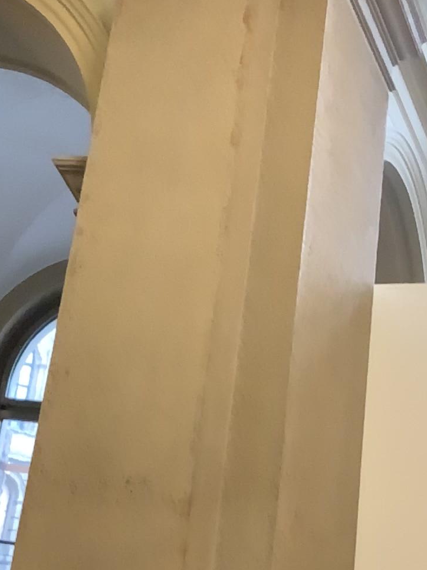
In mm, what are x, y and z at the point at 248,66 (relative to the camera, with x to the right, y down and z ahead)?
(109, -687, 3004)

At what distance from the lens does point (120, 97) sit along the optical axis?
3162mm

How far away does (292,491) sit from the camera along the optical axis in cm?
279

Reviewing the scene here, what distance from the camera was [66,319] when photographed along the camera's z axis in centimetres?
293

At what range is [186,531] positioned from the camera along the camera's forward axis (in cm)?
255

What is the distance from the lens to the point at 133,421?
2.70 m

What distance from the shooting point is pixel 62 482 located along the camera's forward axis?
2720mm

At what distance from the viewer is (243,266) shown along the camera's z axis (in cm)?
287

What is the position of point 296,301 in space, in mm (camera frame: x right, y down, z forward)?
(255, 51, 2918)

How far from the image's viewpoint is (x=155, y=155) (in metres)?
3.01

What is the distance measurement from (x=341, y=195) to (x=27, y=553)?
166 centimetres

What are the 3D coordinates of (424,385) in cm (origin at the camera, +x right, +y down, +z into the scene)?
(78, 37, 356)

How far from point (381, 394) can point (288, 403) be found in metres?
0.90

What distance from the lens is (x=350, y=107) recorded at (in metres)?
3.56
